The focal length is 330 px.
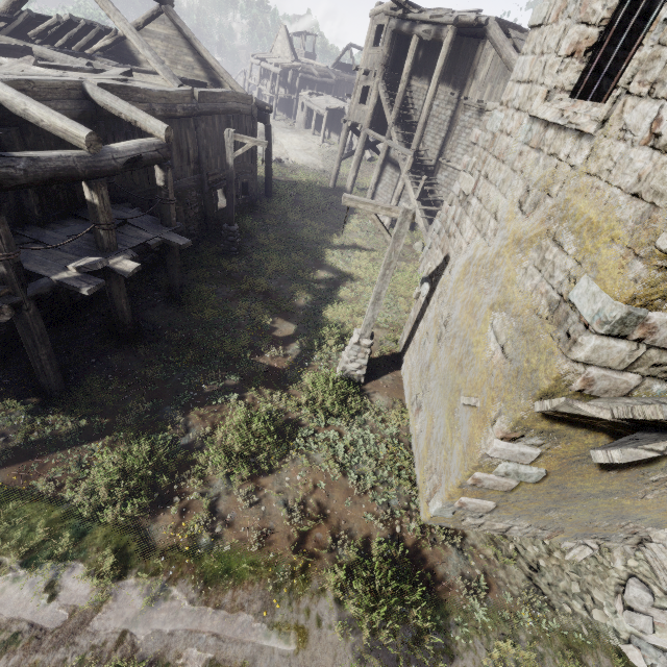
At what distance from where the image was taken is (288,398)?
30.7 ft

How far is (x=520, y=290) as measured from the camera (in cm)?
508

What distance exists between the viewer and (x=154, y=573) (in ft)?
18.2

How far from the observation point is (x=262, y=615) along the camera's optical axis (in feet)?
17.5

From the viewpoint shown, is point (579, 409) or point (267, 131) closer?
point (579, 409)

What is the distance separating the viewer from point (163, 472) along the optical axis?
7176 millimetres

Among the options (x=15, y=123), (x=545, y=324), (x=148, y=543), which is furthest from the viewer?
(x=15, y=123)

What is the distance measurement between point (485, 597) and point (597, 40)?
9191 millimetres

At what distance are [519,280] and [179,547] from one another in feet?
24.2

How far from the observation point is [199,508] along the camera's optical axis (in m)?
6.64

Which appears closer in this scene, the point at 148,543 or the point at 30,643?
the point at 30,643

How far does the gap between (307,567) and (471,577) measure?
10.0ft

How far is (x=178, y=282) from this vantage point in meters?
11.3

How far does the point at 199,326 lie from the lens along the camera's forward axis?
1088 centimetres

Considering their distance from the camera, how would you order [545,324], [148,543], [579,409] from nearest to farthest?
1. [579,409]
2. [545,324]
3. [148,543]

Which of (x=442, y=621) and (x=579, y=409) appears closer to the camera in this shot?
(x=579, y=409)

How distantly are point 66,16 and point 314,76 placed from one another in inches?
1245

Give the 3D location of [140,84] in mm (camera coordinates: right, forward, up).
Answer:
(-6598, 11383, 8484)

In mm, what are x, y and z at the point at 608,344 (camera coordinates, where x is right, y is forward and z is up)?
(2996, 3639, -119)

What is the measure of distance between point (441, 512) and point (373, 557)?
1.53 metres

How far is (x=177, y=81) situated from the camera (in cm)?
1232

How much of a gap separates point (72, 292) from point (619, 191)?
12741 millimetres

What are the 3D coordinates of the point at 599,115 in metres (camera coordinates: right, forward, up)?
(3.29, 4.12, 2.70)
